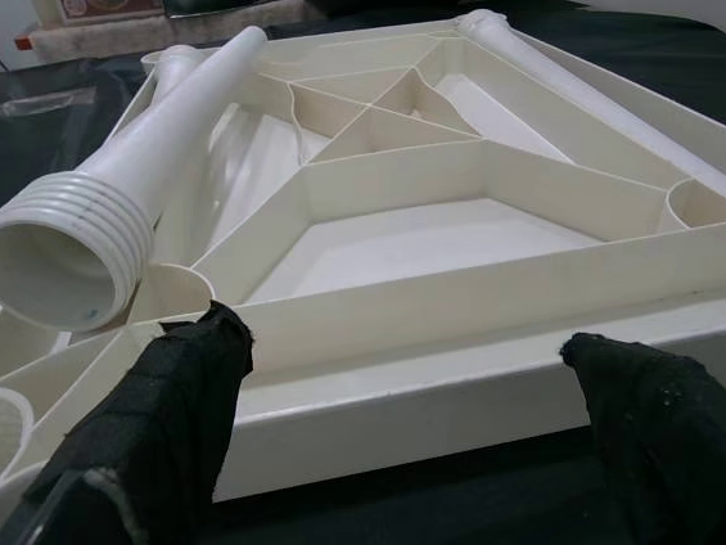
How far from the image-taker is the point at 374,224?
0.920 feet

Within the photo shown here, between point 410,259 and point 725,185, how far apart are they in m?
0.138

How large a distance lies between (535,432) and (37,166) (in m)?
0.399

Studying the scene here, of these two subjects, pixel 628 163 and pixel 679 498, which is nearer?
pixel 679 498

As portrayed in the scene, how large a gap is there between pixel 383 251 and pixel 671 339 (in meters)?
0.139

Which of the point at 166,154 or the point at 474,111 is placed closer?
the point at 166,154

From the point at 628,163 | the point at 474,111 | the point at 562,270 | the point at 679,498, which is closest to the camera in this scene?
the point at 679,498

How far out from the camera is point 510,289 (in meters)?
0.187

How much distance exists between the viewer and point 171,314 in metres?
0.204

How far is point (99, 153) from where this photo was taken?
21.7 cm

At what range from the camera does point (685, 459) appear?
65 mm

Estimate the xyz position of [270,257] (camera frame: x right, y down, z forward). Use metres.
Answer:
(-0.043, -0.007, 0.249)

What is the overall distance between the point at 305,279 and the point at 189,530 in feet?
0.563

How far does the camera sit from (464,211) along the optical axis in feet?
0.928

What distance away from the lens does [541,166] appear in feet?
0.852

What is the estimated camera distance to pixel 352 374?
7.26 inches

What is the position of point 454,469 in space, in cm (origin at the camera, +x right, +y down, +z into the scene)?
(2.8, 6.1, 16.1)

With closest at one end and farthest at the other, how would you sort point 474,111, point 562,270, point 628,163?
1. point 562,270
2. point 628,163
3. point 474,111

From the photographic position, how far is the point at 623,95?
1.007 ft

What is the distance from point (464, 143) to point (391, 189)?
4.6 cm

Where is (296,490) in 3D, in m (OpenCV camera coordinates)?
(-0.020, 0.066, 0.161)

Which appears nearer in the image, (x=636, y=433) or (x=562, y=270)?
(x=636, y=433)

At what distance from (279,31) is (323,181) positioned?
21.98 inches
